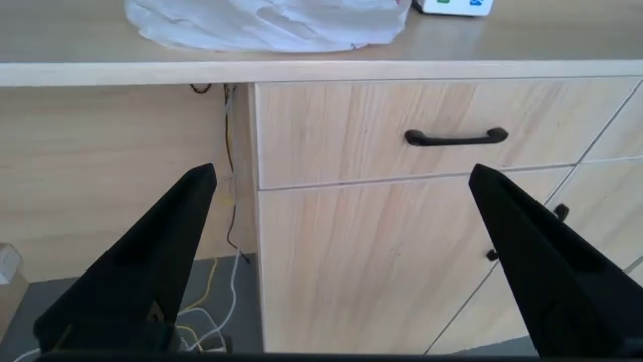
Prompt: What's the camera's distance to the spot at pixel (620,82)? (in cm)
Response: Roughly 40.2 centimetres

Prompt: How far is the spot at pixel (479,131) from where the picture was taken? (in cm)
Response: Roughly 40.1 centimetres

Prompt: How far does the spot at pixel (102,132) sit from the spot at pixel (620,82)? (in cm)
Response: Roughly 96.7 centimetres

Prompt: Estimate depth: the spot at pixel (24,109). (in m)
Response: Roughly 0.724 metres

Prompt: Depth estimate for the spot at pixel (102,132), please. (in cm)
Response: Roughly 79.6 centimetres

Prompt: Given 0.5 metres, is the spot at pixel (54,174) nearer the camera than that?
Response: No

